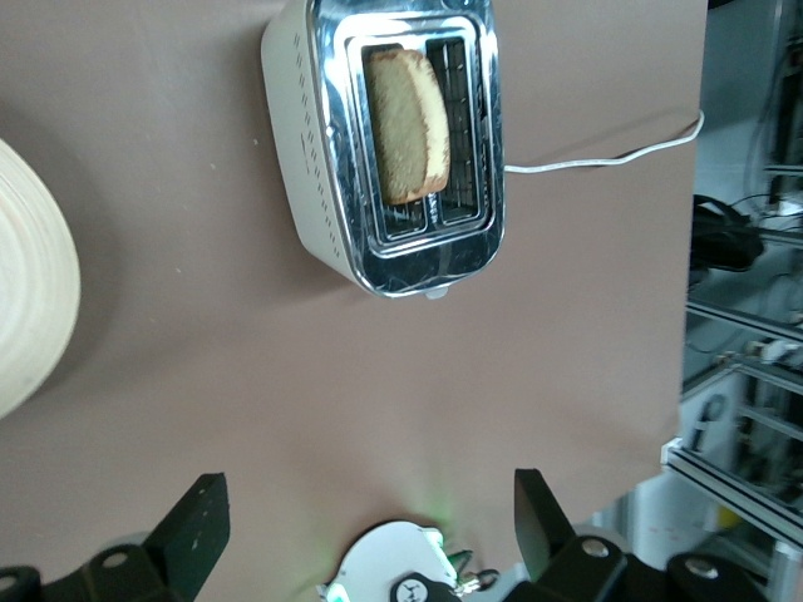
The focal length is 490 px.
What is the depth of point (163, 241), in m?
0.470
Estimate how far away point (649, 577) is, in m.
0.101
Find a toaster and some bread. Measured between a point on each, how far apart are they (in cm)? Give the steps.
Toaster: at (315, 151), depth ≈ 36.8 cm
Bread: at (409, 124), depth ≈ 33.7 cm
Offset across the image ≈ 7.2 cm
Depth offset = 36.8 - 33.7 = 3.1 cm
Distance = sqrt(offset across the image^2 + depth offset^2) = sqrt(7.2^2 + 3.1^2) = 7.8 cm
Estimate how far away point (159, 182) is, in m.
0.455
